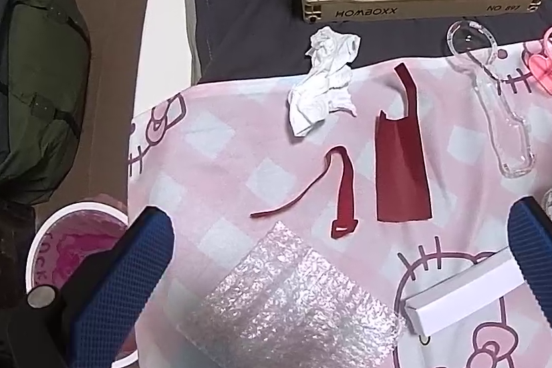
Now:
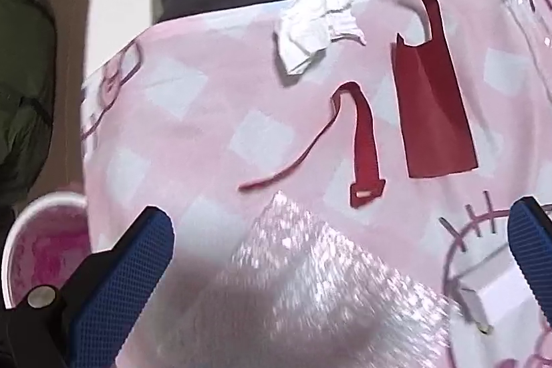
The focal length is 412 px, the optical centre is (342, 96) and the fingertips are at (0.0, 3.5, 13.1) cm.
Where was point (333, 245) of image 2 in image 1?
[315, 264]
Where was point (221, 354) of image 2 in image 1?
[224, 334]
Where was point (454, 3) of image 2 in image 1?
[432, 86]
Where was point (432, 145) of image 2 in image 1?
[398, 198]
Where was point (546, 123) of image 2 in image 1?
[494, 188]
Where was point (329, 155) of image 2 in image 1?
[319, 198]
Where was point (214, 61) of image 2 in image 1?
[240, 119]
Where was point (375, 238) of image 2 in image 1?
[347, 262]
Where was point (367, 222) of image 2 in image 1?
[342, 250]
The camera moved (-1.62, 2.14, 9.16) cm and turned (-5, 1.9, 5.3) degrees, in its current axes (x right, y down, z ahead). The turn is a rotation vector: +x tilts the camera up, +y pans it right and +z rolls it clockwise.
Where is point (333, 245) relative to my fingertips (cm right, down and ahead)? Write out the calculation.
Same point in image 1: (315, 264)
Lens distortion: too large to triangulate
Depth ≈ 24.0 cm
Right of the camera ≈ -0.5 cm
Down from the camera ≈ 9.1 cm
From the fingertips = (right, down, depth) - fingertips = (-0.5, 9.1, 24.0) - (0.0, 3.5, 13.1) = (-0.5, 5.6, 10.9) cm
Between the fingers? no
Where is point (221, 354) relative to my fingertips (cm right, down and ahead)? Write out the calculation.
Same point in image 1: (224, 334)
Lens distortion: too large to triangulate
Depth ≈ 19.5 cm
Right of the camera ≈ -6.9 cm
Down from the camera ≈ 14.8 cm
From the fingertips = (right, down, depth) - fingertips = (-6.9, 14.8, 19.5) - (0.0, 3.5, 13.1) = (-6.9, 11.3, 6.4) cm
Between the fingers? no
